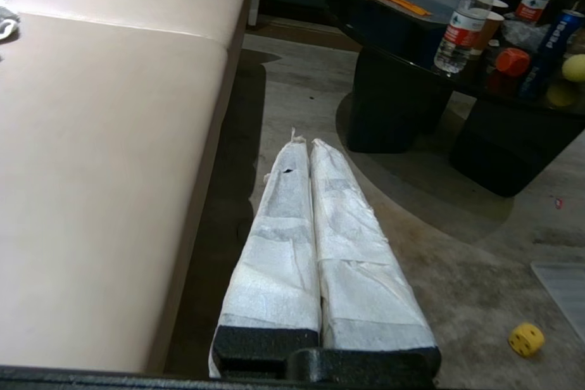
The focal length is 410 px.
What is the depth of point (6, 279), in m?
0.349
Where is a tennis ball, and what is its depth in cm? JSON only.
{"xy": [579, 67], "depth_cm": 95.4}
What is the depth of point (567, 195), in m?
1.400
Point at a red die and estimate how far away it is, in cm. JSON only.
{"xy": [513, 60], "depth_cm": 92.3}
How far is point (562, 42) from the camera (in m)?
1.079
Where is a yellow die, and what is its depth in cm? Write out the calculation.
Location: (526, 340)
Edge pixels: (514, 351), (538, 327)
Apparent size = sqrt((538 - 514)**2 + (351 - 327)**2) = 34 px
Actual size ~ 7.3 cm
Distance from the camera = focal length * actual size / apparent size = 410 * 7.3 / 34 = 88.0 cm
